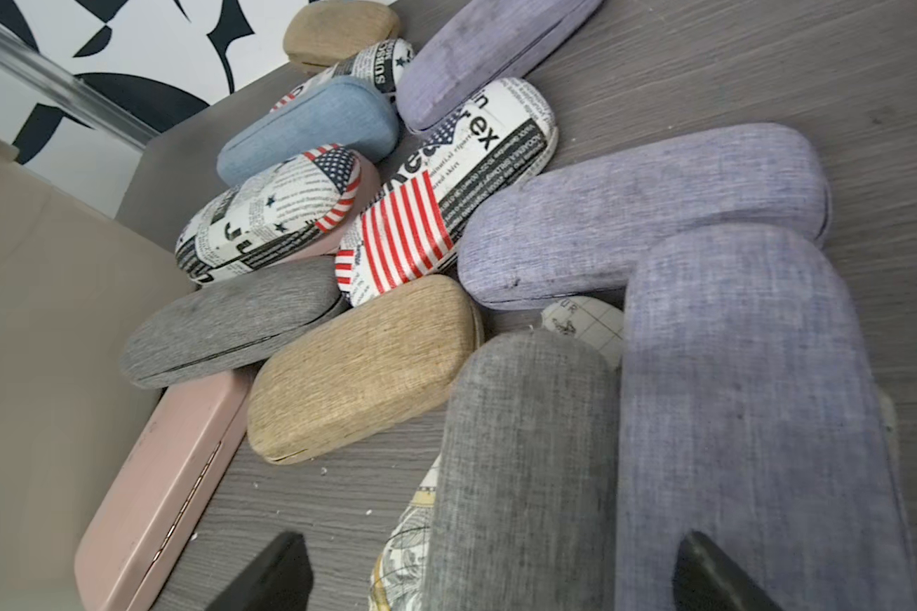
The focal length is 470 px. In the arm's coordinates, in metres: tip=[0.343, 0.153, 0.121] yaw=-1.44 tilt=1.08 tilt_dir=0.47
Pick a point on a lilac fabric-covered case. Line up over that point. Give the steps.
Lilac fabric-covered case: pixel (760, 442)
Spot straight below the gripper: (596, 560)
Error right in the picture ~ 0.048 m
Error up in the picture ~ 0.023 m
Picture right, in the arm's axes = (cos(yaw), sin(yaw)) = (cos(-1.44), sin(-1.44)) = (0.130, -0.991)
Picture up, in the arm's axes = (-sin(yaw), cos(yaw)) = (0.991, 0.130)
Move = error right * picture right + error up * picture up = 0.048 * (0.130, -0.991) + 0.023 * (0.991, 0.130) = (0.029, -0.045) m
Goal = tip + move = (0.343, 0.153) + (0.029, -0.045) = (0.372, 0.108) m
Distance to move = sqrt(0.029**2 + (-0.045)**2) = 0.054 m
Already lined up (within 0.02 m)? 0.054 >= 0.02, so no
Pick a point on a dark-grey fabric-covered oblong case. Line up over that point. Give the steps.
Dark-grey fabric-covered oblong case: pixel (521, 500)
Spot straight below the gripper: (596, 560)
Error right in the picture ~ -0.017 m
Error up in the picture ~ 0.014 m
Picture right, in the arm's axes = (cos(yaw), sin(yaw)) = (cos(-1.44), sin(-1.44)) = (0.130, -0.991)
Picture up, in the arm's axes = (-sin(yaw), cos(yaw)) = (0.991, 0.130)
Move = error right * picture right + error up * picture up = -0.017 * (0.130, -0.991) + 0.014 * (0.991, 0.130) = (0.012, 0.019) m
Goal = tip + move = (0.343, 0.153) + (0.012, 0.019) = (0.355, 0.172) m
Distance to move = sqrt(0.012**2 + 0.019**2) = 0.022 m
Already lined up (within 0.02 m)? 0.022 >= 0.02, so no
